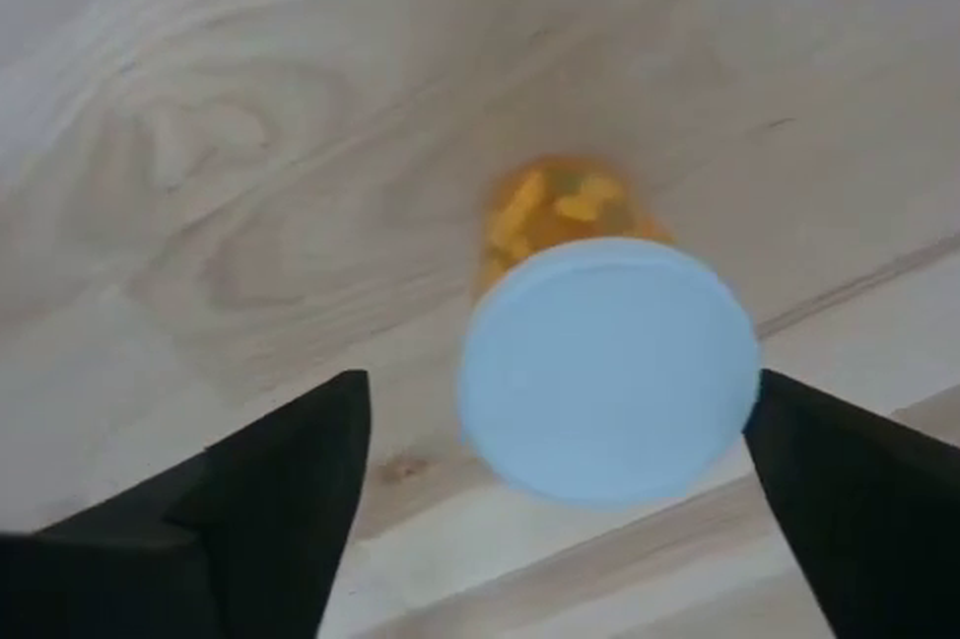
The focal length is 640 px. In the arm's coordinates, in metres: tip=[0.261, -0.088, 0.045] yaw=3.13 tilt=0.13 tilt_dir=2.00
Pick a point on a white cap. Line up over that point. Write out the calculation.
White cap: at (608, 381)
Where the gripper would land: (560, 401)
Error right in the image ≈ 0.005 m
Error up in the image ≈ 0.012 m
Image right, in the arm's axes = (cos(yaw), sin(yaw)) = (cos(3.13), sin(3.13)) = (-1.000, 0.012)
Image up, in the arm's axes = (-sin(yaw), cos(yaw)) = (-0.012, -1.000)
Move = error right × image right + error up × image up = 0.005 × (-1.000, 0.012) + 0.012 × (-0.012, -1.000) = (-0.005, -0.012) m
New position = tip + move = (0.261, -0.088) + (-0.005, -0.012) = (0.256, -0.100) m
Length of the move = √((-0.005)² + (-0.012)²) = 0.013 m
Lined up before the move (within 0.02 m)? 0.013 < 0.02, so yes
